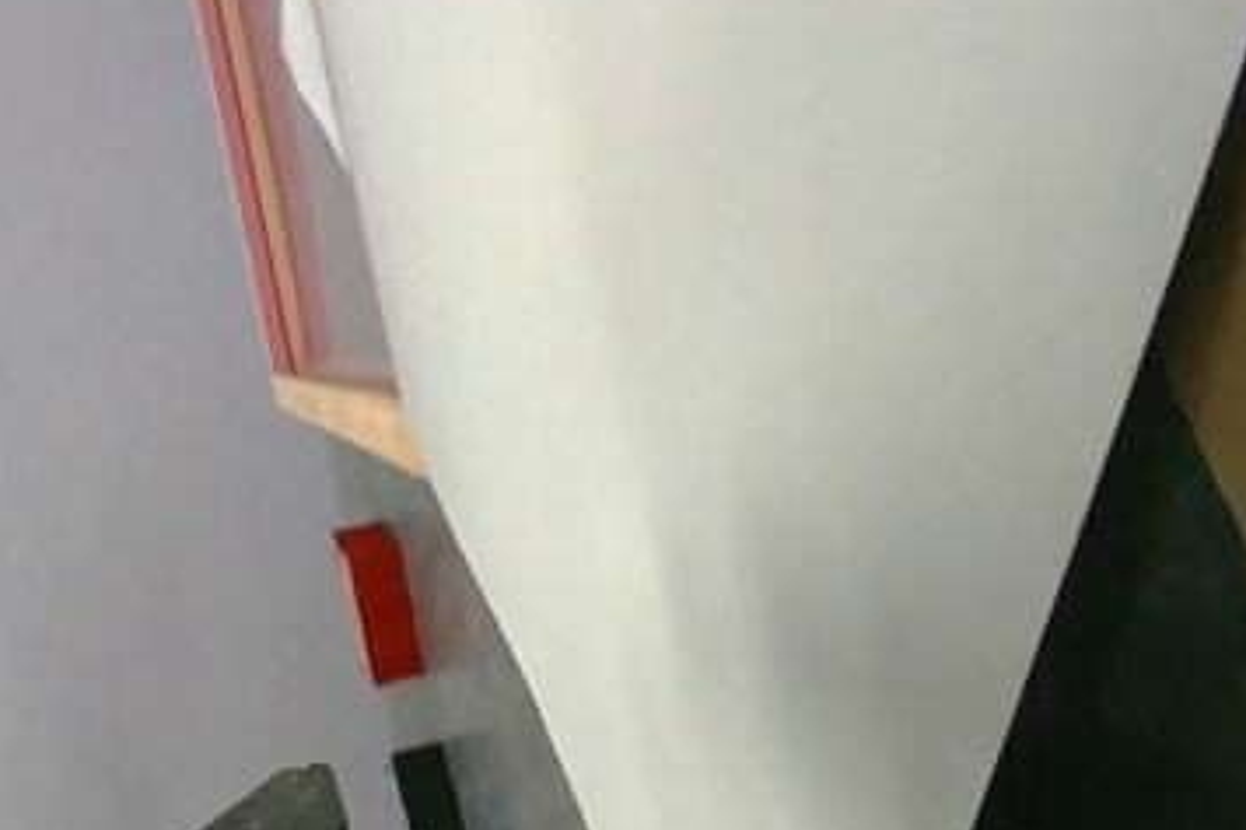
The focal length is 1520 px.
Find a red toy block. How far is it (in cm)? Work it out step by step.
Location: (369, 562)
Endpoints: (361, 527), (400, 680)
Span in the image = √((400 − 361)² + (680 − 527)²) = 158 px
Actual span ≈ 5.6 cm
Depth = focal length × actual span / span in the image = 1520 × 5.6 / 158 = 53.9 cm
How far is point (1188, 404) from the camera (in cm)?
9.8
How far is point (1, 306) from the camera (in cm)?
73.1
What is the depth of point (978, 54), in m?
0.106
